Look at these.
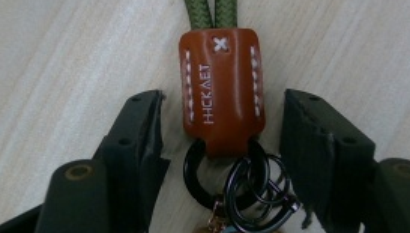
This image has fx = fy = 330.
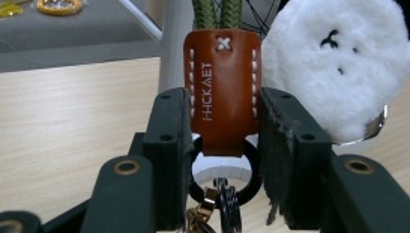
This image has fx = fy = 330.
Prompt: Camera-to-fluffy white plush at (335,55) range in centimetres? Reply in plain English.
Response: The camera is separated from the fluffy white plush at (335,55) by 28.6 cm.

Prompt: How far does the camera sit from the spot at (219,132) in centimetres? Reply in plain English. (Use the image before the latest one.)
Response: The spot at (219,132) sits 9.7 cm from the camera.

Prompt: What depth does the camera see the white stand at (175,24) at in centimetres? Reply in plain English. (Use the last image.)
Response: Relative to the camera, the white stand at (175,24) sits at a depth of 20.6 cm.

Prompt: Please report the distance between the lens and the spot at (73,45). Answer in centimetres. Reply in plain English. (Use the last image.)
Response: The estimated depth of the spot at (73,45) from the camera is 175.6 cm.

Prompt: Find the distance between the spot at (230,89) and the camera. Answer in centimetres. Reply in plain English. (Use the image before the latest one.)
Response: The estimated depth of the spot at (230,89) from the camera is 9.5 cm.

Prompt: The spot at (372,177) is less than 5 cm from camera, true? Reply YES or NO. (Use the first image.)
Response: NO

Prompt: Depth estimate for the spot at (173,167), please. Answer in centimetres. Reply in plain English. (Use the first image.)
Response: The photo places the spot at (173,167) at a depth of 11.1 cm.

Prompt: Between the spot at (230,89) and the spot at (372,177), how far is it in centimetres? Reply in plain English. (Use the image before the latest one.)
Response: The direct distance between the spot at (372,177) and the spot at (230,89) works out to 4.3 cm.

